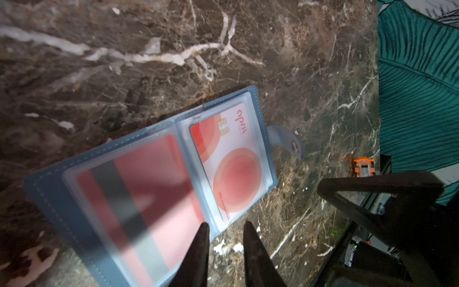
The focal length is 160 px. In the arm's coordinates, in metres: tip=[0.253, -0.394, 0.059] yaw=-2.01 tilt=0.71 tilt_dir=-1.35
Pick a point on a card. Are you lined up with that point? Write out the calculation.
Card: at (223, 139)
Where the gripper would land if lowered straight down: (197, 207)
Error right in the image ~ 0.023 m
Error up in the image ~ 0.048 m
Image right, in the arm's axes = (cos(yaw), sin(yaw)) = (cos(-2.01), sin(-2.01)) = (-0.425, -0.905)
Image up, in the arm's axes = (-sin(yaw), cos(yaw)) = (0.905, -0.425)
Move = error right * image right + error up * image up = 0.023 * (-0.425, -0.905) + 0.048 * (0.905, -0.425) = (0.034, -0.041) m
New position = tip + move = (0.253, -0.394) + (0.034, -0.041) = (0.287, -0.435) m
Length of the move = sqrt(0.034**2 + (-0.041)**2) = 0.053 m
Lined up (within 0.02 m)? 0.053 >= 0.02, so no
